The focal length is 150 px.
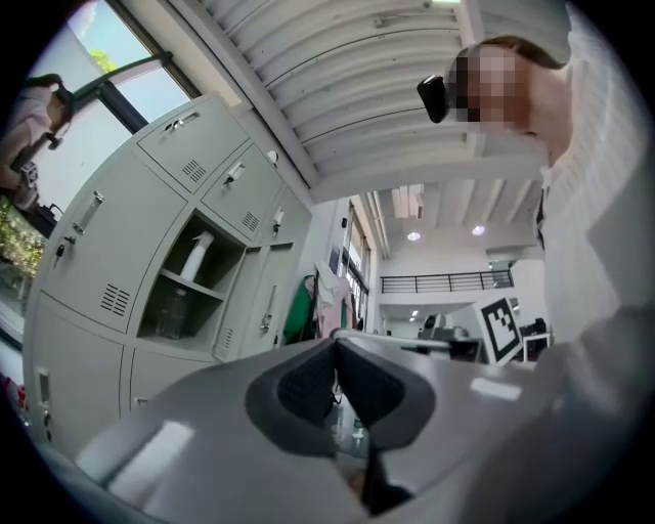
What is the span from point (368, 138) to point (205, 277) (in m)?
1.862

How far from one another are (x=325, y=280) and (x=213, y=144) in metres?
1.285

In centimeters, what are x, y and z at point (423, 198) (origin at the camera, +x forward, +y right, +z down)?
(307.0, 211.6, -148.2)

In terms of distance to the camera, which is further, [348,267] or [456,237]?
[456,237]

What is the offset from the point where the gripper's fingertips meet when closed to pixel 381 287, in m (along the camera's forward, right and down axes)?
(3.955, 1.374, 0.614)

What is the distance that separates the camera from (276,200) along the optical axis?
74.6cm

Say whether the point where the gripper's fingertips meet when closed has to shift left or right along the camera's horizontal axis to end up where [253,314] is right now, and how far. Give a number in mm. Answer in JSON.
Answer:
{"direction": "left", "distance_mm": 235}

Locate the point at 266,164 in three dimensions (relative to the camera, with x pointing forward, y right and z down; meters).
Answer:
(0.669, -0.323, -0.498)

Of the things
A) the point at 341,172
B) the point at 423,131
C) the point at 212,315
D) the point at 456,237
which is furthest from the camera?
the point at 456,237

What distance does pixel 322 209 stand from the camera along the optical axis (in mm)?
2182

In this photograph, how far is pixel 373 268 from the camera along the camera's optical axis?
3.900 meters

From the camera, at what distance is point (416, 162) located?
1.317 m

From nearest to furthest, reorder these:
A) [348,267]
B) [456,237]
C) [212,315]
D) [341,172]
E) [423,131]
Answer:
1. [212,315]
2. [423,131]
3. [341,172]
4. [348,267]
5. [456,237]

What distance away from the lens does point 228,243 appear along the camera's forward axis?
0.596m

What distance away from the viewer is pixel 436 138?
1.135 m

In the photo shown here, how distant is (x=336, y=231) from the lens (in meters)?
2.549

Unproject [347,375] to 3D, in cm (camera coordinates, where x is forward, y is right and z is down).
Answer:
(9.2, 1.2, 7.8)

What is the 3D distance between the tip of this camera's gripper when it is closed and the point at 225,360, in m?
0.483

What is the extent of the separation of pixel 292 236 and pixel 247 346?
61.7 cm

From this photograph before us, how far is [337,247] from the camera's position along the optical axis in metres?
2.564

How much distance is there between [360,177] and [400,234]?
321.3 cm

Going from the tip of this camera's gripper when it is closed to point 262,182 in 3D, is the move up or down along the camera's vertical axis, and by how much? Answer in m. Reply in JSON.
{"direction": "up", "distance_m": 0.437}

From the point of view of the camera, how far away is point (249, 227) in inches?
23.41

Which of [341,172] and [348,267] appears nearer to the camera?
[341,172]

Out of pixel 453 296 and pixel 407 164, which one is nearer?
pixel 407 164

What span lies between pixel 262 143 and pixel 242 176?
3.165 ft

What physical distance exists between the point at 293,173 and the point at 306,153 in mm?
320
